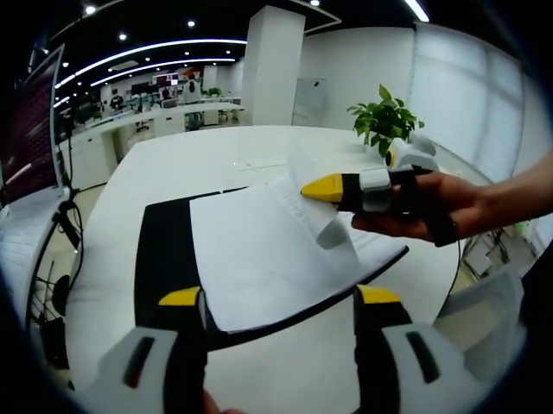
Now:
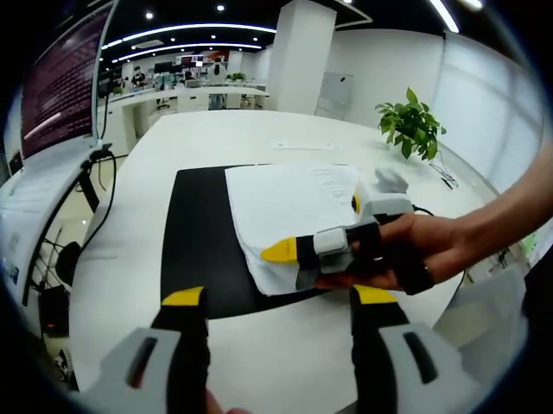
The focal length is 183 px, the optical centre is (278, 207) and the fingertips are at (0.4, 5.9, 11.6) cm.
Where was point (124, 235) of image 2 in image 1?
[102, 277]
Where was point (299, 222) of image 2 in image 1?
[258, 251]
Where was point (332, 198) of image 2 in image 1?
[295, 219]
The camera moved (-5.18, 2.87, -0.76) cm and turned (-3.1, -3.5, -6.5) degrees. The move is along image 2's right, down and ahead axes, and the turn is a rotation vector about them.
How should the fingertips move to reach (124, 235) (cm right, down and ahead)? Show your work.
Match in image 1: (102, 277)
Lens distortion: too large to triangulate
Depth by eye ≈ 20.9 cm
Right of the camera ≈ -24.4 cm
Down from the camera ≈ 4.6 cm
From the fingertips = (right, down, depth) - fingertips = (-24.4, 4.6, 20.9) - (0.4, 5.9, 11.6) = (-24.8, -1.3, 9.3) cm
If I closed now, would that point be between the fingertips? no
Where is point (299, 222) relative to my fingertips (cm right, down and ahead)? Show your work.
Match in image 1: (258, 251)
Lens distortion: small
Without the rotation = (258, 251) rotated by (3.1, 3.5, 6.5) degrees = (265, 239)
Parallax in x = 265 - 299 = -34 px
Pixels from centre = 265 - 278 = -13 px
Depth = (focal length * move right - pixels from centre * move ahead) / parallax = (183 * (-5.18) - (-13) * (-0.76)) / (-34) = (-947.94 - 9.88) / (-34) = -957.82 / (-34) = 28.2 cm
Right of the camera = (x - centre x) * depth / focal length = (299 - 278) * 28.2 / 183 = 3.2 cm
Down from the camera = (y - centre y) * depth / focal length = (222 - 207) * 28.2 / 183 = 2.3 cm
From the fingertips = (right, down, depth) - fingertips = (3.2, 2.3, 28.2) - (0.4, 5.9, 11.6) = (2.8, -3.6, 16.6) cm
If I closed now, would that point be between the fingertips? no
